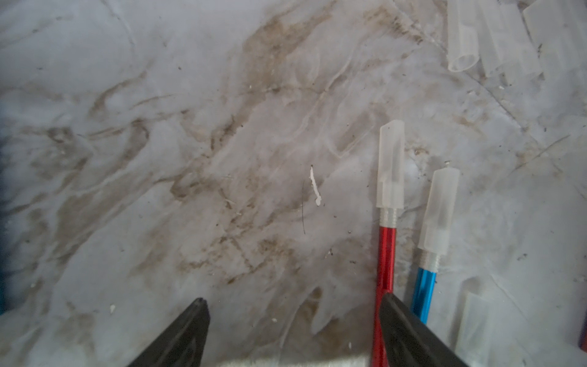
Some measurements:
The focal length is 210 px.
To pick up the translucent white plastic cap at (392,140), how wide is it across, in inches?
0.5
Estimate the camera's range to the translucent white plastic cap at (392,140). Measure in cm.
10.9
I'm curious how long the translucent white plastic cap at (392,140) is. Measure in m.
0.043
